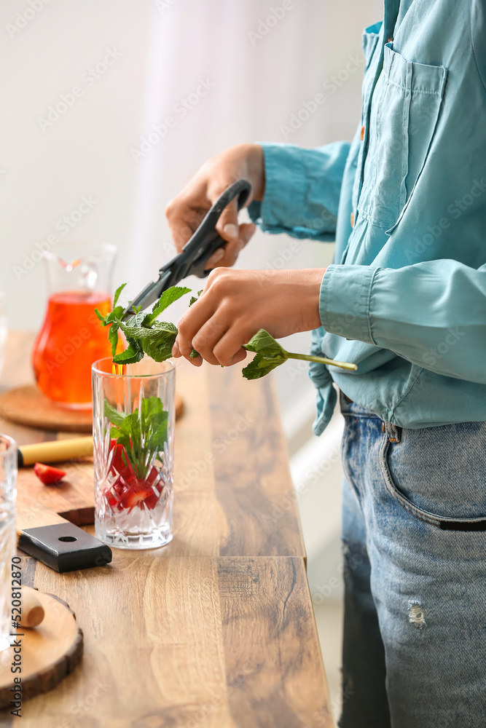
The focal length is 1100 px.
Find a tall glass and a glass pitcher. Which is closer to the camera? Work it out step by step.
Tall glass: at (133, 452), depth ≈ 93.6 cm
Glass pitcher: at (73, 321), depth ≈ 121.0 cm
Depths: 93.6 < 121.0
Closer: tall glass
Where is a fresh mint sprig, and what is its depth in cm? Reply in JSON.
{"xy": [166, 335], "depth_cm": 91.4}
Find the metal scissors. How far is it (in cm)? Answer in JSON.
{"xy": [191, 251], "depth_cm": 107.1}
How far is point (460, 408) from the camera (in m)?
0.901
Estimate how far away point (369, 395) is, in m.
0.938
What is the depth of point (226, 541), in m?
0.959
